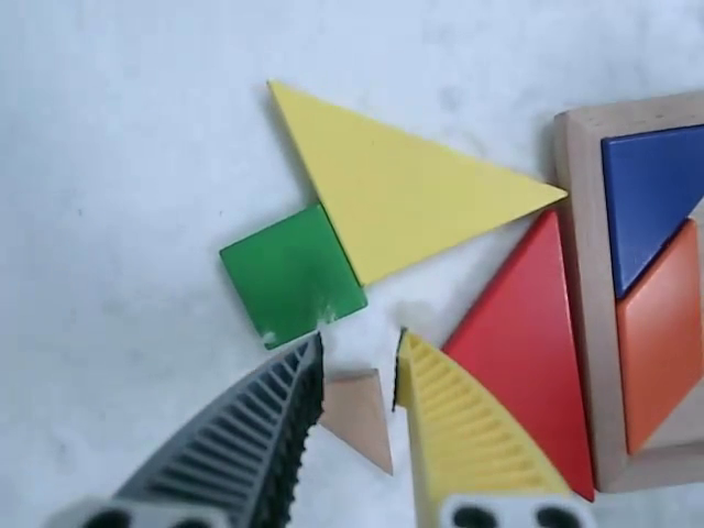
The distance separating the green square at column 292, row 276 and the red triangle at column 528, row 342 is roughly 7.7 centimetres.
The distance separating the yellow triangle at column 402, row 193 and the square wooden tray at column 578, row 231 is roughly 5.6 centimetres.
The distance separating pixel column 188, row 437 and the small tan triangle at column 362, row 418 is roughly 8.3 centimetres.
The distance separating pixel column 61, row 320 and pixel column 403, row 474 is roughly 12.6 centimetres.
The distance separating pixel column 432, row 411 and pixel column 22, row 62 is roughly 16.6 centimetres.
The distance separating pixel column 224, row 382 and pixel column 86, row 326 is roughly 5.0 centimetres.
